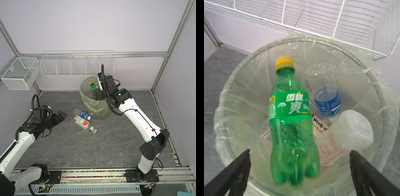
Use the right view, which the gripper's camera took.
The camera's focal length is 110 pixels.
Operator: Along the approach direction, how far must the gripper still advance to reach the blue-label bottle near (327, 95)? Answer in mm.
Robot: about 169 mm
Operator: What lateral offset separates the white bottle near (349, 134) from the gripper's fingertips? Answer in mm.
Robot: 66 mm right
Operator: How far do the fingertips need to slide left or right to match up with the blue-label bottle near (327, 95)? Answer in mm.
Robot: 60 mm right
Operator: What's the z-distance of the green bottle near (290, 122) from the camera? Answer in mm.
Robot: about 137 mm
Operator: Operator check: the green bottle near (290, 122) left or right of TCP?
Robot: left
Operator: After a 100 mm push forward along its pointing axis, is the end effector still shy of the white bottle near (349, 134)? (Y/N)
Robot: N
